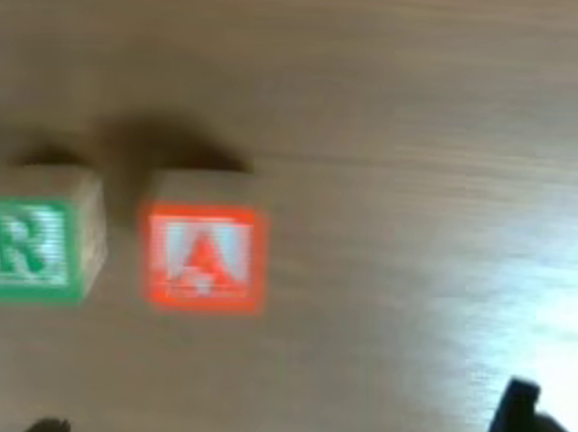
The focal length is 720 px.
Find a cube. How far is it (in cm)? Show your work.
Pixel: (36, 221)
Opposite edges: (33, 166), (33, 300)
Apparent span = 300 - 166 = 134 px
Real span ≈ 3.9 cm
Depth = focal length · real span / apparent span = 720 · 3.9 / 134 = 21.0 cm
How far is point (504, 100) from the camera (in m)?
0.211
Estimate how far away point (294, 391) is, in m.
0.244
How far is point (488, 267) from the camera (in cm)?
22.9
